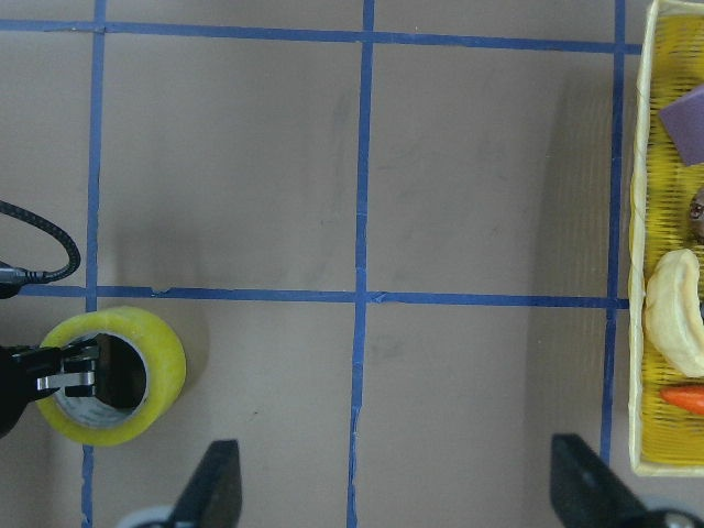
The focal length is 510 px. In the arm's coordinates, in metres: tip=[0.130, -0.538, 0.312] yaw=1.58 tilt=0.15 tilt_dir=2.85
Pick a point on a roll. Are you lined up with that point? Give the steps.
Roll: pixel (91, 422)
Spot straight below the gripper: (355, 343)
Gap right in the image: about -0.225 m
Gap up in the image: about -0.058 m
Image right, in the arm's axes = (cos(yaw), sin(yaw)) = (cos(1.58), sin(1.58)) = (-0.009, 1.000)
Image up, in the arm's axes = (-sin(yaw), cos(yaw)) = (-1.000, -0.009)
Move = gap right * image right + gap up * image up = -0.225 * (-0.009, 1.000) + (-0.058) * (-1.000, -0.009) = (0.060, -0.224) m
Goal = tip + move = (0.130, -0.538) + (0.060, -0.224) = (0.190, -0.762) m
Distance to move = sqrt(0.060^2 + (-0.224)^2) = 0.232 m
Lined up (within 0.02 m)? 0.232 >= 0.02, so no
